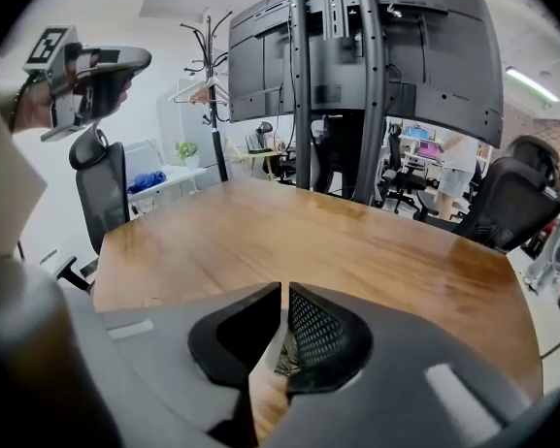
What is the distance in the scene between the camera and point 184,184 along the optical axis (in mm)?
1163

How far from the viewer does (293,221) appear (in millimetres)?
317

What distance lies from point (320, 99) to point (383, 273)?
523mm

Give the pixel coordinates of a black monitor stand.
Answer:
[374, 79]

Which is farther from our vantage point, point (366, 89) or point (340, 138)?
point (340, 138)

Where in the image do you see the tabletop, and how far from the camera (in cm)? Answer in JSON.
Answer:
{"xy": [318, 244], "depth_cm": 25.1}

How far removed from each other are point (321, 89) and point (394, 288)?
56.3 centimetres

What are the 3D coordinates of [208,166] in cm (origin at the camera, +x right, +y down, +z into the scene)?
(-69.8, -54.8, 127.6)

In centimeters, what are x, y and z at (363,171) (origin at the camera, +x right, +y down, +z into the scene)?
(22.5, -14.2, 34.4)

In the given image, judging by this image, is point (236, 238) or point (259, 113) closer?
point (236, 238)

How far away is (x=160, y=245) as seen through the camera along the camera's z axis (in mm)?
269

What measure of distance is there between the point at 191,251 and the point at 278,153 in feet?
5.21

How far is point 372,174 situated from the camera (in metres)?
0.34

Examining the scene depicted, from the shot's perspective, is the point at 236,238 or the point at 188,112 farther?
the point at 188,112

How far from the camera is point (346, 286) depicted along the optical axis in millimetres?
178

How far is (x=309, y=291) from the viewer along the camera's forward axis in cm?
9.5

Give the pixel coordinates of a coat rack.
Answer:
[208,67]

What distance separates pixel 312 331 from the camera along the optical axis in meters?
0.08

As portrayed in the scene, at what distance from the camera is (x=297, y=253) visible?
0.24 meters

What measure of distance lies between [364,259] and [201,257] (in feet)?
0.91
